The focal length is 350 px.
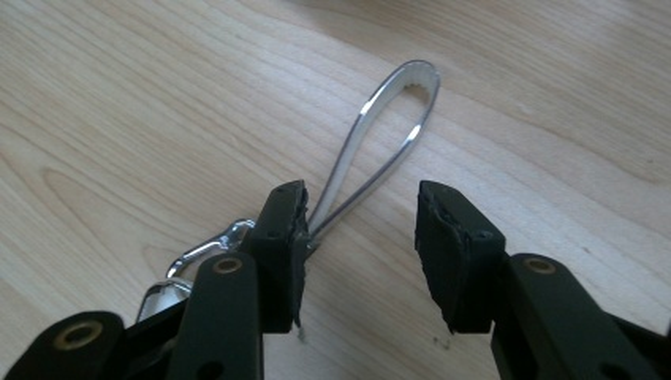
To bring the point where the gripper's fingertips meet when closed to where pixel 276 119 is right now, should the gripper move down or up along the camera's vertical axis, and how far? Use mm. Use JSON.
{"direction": "up", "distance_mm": 35}

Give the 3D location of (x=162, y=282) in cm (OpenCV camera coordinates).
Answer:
(-6.6, 3.6, 13.1)

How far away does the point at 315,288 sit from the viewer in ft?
0.427

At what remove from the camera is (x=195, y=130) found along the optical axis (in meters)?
0.142

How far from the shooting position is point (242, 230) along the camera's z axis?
13.1 cm

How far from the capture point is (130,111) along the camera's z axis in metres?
0.146

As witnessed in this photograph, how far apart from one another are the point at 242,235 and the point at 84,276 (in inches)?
2.80

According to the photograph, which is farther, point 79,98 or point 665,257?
point 79,98

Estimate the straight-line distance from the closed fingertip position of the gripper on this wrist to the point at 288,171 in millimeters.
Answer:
38

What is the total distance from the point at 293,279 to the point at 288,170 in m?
0.067

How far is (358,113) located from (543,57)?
0.073 meters

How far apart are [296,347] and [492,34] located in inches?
5.58

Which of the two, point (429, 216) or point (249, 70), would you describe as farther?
point (249, 70)

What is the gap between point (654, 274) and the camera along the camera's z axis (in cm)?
11.8

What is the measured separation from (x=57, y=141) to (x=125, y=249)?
0.058 m

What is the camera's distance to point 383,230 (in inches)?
5.11

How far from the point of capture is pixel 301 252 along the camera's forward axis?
0.086m

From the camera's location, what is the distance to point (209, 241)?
0.439ft

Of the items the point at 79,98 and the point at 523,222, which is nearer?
the point at 523,222

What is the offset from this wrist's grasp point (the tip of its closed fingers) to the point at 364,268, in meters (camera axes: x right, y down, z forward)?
(0.002, 0.023, 0.017)

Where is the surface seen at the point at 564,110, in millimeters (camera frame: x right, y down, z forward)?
(86, -30, 127)

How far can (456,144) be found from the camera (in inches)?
5.12

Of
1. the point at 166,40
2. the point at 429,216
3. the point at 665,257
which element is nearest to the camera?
the point at 429,216

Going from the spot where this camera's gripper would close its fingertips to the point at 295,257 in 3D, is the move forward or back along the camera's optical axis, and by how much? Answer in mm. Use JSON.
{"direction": "back", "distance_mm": 34}

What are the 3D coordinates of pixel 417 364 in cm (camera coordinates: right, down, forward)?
(3.0, 6.3, 12.3)

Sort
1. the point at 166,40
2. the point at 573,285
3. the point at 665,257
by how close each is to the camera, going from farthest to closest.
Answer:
1. the point at 166,40
2. the point at 665,257
3. the point at 573,285

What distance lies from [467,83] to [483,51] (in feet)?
0.046
